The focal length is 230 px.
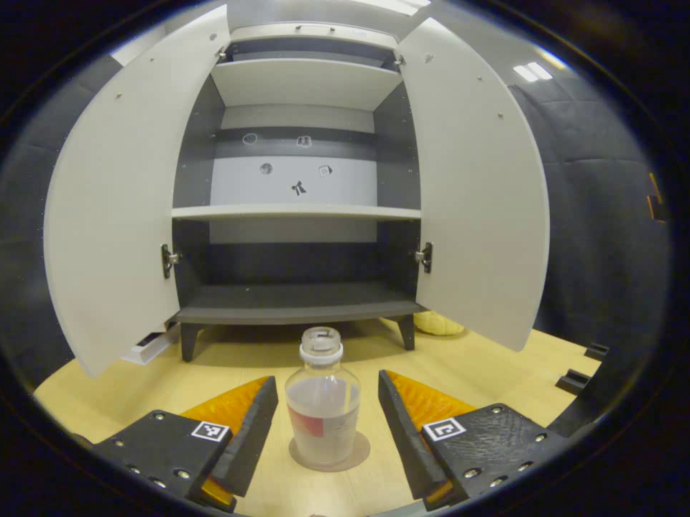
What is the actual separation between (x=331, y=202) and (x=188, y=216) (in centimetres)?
42.6

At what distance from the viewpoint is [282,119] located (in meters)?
0.583

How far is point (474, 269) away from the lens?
0.998 ft

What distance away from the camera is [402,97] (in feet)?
1.462

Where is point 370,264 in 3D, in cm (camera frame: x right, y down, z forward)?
(7.7, 2.1, 68.4)

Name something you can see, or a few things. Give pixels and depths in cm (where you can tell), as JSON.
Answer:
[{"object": "white flat box", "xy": [152, 349], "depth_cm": 32.8}, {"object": "round coaster", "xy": [358, 453]}, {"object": "cabinet", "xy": [292, 302], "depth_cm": 42.9}]

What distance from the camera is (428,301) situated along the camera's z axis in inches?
15.99

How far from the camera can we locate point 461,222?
0.330 metres

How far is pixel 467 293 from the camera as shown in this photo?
0.313 m

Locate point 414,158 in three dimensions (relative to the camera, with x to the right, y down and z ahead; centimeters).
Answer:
(16.1, -25.5, 45.7)

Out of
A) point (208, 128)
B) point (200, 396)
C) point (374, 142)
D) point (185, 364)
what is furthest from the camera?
point (374, 142)

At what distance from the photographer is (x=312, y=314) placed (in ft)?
1.229

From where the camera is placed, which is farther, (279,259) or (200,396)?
(279,259)

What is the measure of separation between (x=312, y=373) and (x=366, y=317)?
0.857 ft

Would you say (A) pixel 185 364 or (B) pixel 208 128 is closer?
(A) pixel 185 364

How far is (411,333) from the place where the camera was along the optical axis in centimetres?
46.1

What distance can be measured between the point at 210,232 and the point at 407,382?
2.015 ft

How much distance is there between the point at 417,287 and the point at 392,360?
17.8cm
